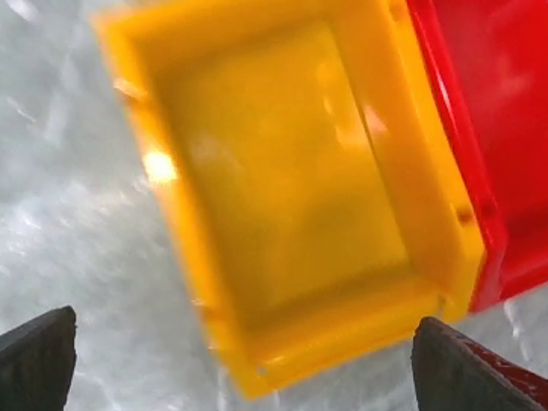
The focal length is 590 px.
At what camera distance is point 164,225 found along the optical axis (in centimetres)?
31.1

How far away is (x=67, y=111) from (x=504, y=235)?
21.9 cm

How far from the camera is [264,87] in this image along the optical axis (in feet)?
1.032

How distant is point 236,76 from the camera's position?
0.312m

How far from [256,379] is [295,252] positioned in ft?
0.261

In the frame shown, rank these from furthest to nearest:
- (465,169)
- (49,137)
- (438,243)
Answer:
(49,137), (438,243), (465,169)

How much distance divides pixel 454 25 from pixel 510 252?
0.413 feet

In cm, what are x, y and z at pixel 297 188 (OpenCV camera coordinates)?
(1.2, -0.8, 31.7)

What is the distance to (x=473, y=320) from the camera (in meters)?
0.328

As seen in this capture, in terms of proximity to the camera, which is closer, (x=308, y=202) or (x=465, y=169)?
(x=465, y=169)

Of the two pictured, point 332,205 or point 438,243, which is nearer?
point 438,243

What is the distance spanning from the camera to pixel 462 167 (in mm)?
246

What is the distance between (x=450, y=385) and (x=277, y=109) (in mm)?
220

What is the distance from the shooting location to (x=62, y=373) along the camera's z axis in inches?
5.40

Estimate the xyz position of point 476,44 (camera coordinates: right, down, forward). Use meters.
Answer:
(0.109, -0.086, 0.327)

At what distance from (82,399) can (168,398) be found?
0.046m

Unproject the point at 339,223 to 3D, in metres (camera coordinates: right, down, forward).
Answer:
(0.035, 0.010, 0.319)

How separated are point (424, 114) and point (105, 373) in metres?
0.206

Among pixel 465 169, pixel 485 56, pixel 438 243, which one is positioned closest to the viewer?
pixel 465 169

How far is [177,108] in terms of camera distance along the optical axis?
1.015ft

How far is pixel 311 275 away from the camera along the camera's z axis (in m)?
0.317

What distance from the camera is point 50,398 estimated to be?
5.07 inches
